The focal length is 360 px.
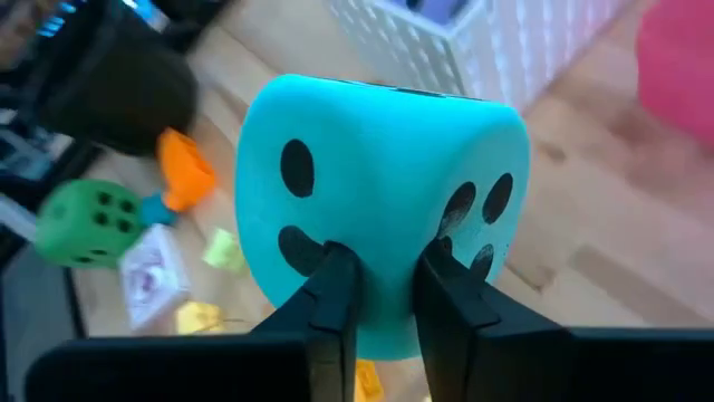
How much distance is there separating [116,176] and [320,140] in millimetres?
534

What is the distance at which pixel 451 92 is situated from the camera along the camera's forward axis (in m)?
0.232

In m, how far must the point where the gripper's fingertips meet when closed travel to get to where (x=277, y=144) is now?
0.050

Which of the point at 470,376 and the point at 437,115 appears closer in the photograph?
the point at 470,376

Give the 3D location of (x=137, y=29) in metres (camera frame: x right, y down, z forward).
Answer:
(-0.241, -0.188, 0.398)

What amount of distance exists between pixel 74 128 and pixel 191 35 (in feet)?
0.775

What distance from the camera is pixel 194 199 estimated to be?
40.2cm

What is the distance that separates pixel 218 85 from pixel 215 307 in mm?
296

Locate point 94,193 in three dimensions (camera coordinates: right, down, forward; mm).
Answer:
(-288, -7, 397)

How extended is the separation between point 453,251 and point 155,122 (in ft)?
1.445

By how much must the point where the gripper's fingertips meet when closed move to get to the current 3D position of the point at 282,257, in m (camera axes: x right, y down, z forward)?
(-0.035, 0.001, 0.013)

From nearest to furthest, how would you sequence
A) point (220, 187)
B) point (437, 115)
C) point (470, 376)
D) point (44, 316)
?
point (470, 376)
point (437, 115)
point (220, 187)
point (44, 316)

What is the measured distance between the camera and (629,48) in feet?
0.841

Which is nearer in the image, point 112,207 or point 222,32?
point 112,207

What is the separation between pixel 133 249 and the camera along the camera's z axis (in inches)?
15.83

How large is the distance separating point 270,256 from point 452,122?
2.98 inches

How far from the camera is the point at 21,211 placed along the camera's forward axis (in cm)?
50.2

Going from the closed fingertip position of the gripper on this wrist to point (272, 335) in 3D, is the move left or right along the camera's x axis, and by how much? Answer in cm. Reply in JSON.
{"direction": "left", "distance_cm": 1.9}

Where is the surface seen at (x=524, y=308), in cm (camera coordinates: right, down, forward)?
(3.0, 1.9, 6.5)

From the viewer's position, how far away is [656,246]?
0.210 m

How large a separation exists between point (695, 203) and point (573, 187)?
0.203ft

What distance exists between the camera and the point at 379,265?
9.3 cm

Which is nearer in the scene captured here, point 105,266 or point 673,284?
point 673,284

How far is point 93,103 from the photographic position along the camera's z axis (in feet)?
1.243

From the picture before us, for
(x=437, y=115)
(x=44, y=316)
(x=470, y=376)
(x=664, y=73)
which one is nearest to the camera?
(x=470, y=376)

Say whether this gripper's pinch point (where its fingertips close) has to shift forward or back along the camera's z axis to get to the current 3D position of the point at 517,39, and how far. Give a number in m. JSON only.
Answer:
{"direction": "forward", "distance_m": 0.102}

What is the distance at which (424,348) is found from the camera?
8.5cm
